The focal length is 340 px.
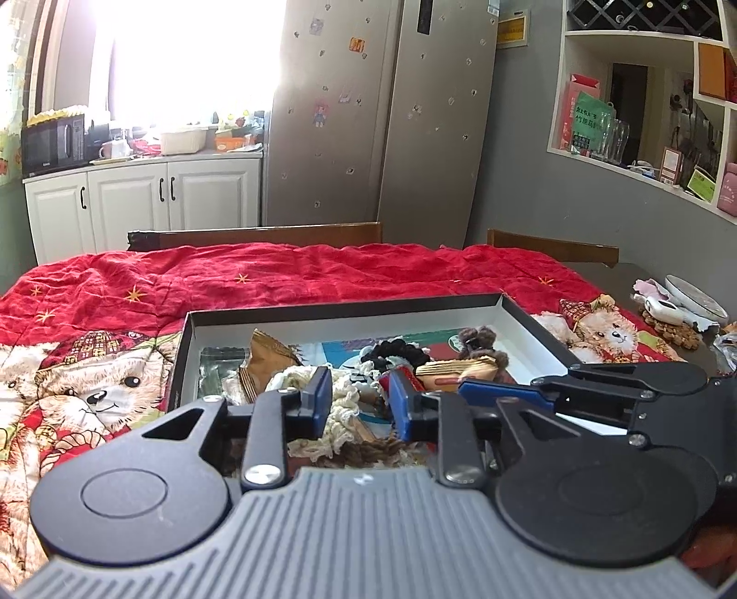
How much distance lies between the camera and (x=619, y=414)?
0.413 ft

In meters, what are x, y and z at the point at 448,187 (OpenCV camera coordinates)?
(0.363, -0.459, 1.411)

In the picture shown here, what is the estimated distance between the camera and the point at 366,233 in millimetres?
596

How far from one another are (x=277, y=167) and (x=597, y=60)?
1.40 m

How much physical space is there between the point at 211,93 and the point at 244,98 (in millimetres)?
220

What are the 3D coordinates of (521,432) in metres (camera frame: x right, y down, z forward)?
(0.038, 0.034, 0.073)

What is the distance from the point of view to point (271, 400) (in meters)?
0.10

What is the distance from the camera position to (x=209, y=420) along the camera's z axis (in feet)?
0.26

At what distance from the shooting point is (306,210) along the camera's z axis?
128.1cm

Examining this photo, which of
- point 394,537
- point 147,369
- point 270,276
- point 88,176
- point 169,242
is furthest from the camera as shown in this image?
point 88,176

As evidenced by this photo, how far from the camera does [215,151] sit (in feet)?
4.82

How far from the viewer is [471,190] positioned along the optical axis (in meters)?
1.45

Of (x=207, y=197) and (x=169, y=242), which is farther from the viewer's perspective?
(x=207, y=197)

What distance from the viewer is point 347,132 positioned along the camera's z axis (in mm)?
1182

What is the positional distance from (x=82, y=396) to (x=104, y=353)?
0.177ft

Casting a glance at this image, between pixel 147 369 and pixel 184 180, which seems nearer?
pixel 147 369

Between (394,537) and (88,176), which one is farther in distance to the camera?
(88,176)

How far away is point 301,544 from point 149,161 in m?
1.70

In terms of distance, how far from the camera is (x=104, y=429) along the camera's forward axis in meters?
0.18

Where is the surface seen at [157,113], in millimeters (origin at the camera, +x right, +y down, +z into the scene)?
(-1197, -1037, 1510)

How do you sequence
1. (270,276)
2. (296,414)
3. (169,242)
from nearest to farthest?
(296,414), (270,276), (169,242)

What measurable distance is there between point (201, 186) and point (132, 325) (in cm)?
135.3

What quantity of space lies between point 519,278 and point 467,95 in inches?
43.72
